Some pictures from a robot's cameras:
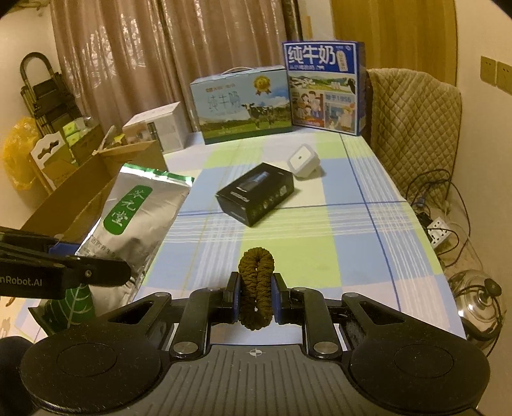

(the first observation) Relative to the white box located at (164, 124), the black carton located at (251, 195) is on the right in the image.
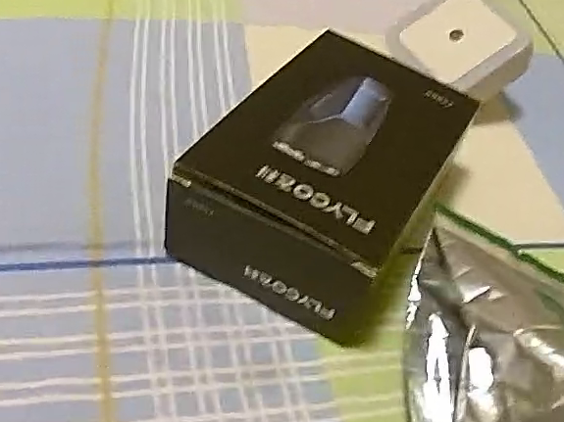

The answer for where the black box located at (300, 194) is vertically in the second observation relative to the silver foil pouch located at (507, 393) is up.
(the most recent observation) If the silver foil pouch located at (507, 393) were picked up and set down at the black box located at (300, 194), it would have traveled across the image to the left.
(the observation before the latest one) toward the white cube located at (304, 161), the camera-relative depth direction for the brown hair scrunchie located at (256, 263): farther
